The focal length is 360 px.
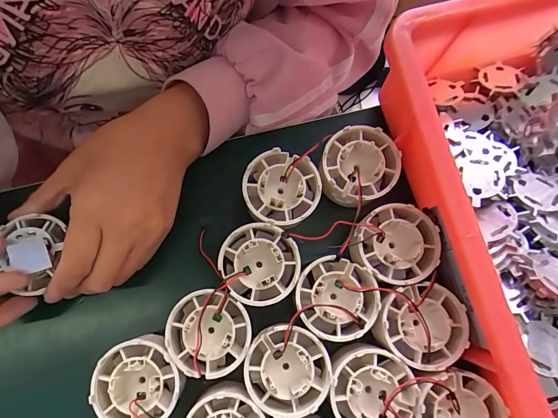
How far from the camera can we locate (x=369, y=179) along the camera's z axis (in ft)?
0.827

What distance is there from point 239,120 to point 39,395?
260mm

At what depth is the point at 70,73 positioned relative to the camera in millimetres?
228

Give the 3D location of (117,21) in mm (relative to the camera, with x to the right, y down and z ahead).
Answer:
(-93, -108, 203)

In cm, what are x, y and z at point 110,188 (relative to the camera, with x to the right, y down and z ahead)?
(-9.9, -1.2, 20.8)

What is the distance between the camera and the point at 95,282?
21.6 cm

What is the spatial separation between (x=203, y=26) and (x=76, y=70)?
0.286 feet

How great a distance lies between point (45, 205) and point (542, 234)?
0.328 meters

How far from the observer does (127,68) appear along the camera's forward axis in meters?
0.237

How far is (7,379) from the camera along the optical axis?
0.861 feet

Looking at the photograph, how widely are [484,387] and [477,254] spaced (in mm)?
88

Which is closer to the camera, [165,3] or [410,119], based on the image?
[165,3]

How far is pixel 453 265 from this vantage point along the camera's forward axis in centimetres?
24.1

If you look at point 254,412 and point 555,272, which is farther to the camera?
point 555,272

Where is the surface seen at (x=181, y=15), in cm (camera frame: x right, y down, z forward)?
(-5.9, -11.8, 21.8)

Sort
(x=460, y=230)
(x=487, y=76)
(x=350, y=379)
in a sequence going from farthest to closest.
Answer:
1. (x=487, y=76)
2. (x=350, y=379)
3. (x=460, y=230)

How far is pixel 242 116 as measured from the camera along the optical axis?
27.6cm

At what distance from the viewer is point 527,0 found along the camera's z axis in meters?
0.248

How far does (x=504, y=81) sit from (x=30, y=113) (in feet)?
1.204

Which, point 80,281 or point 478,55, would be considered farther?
point 478,55

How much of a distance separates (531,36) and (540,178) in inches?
4.65

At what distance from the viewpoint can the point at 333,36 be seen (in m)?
0.316

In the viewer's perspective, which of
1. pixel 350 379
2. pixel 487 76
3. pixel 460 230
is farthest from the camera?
pixel 487 76
